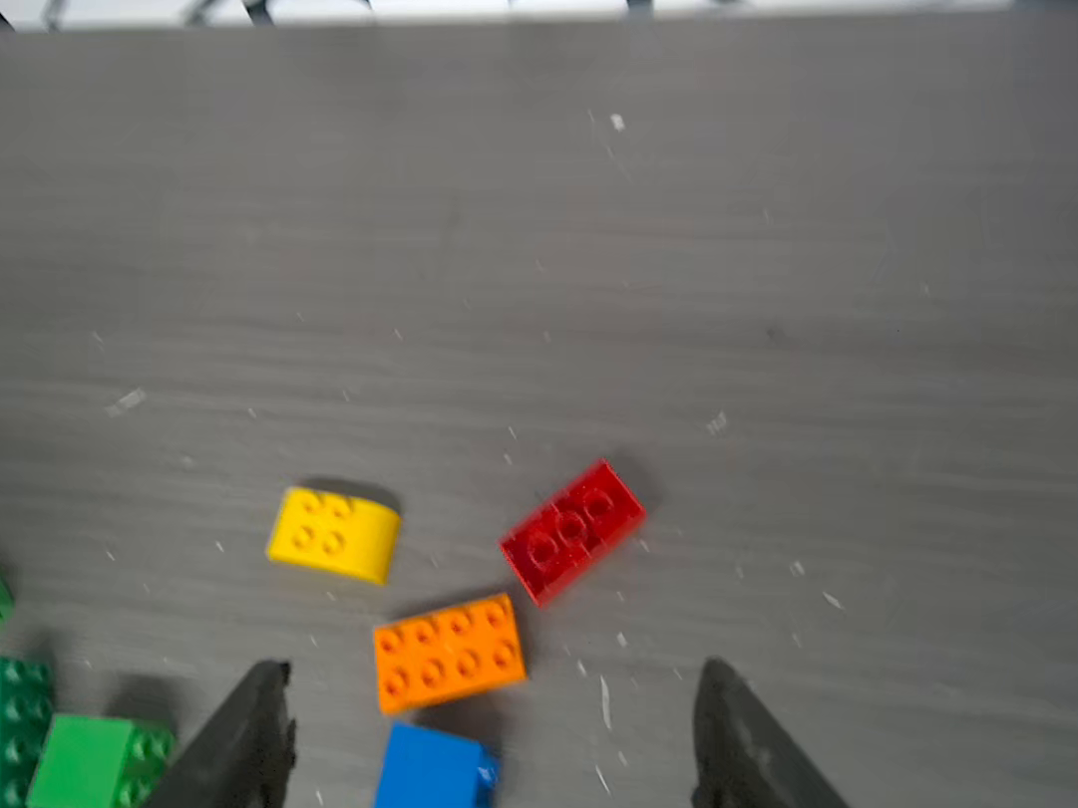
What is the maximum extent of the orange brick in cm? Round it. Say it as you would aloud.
Six centimetres
